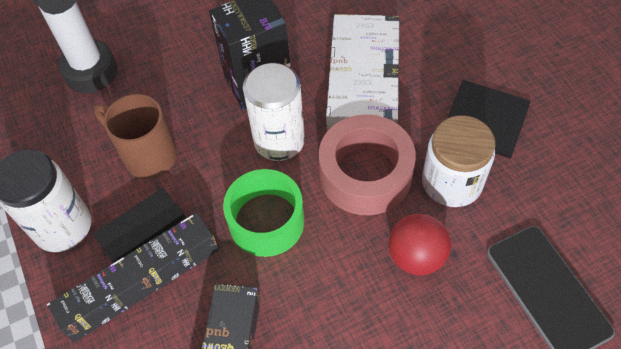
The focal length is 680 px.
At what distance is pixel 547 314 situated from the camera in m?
0.750

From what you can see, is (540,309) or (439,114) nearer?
(540,309)

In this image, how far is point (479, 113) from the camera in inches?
35.02

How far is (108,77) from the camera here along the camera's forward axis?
0.930m

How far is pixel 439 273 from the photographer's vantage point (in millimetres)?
787

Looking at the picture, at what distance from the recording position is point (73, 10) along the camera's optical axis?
836 mm

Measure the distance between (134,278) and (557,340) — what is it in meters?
0.465

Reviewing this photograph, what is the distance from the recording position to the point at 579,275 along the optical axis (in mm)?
779

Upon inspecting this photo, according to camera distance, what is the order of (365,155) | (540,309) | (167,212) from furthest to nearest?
(365,155)
(167,212)
(540,309)

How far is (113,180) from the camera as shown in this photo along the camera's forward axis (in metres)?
0.867

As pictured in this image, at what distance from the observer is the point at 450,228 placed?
2.674 feet

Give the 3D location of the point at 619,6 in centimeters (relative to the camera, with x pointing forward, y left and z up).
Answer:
(98.2, -44.5, 24.2)

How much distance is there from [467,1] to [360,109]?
0.272 metres

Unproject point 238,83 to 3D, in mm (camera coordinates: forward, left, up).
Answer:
(864, 92, 116)

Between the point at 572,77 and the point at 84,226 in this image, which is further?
the point at 572,77

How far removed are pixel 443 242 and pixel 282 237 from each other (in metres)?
0.180

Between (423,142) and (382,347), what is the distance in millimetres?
273
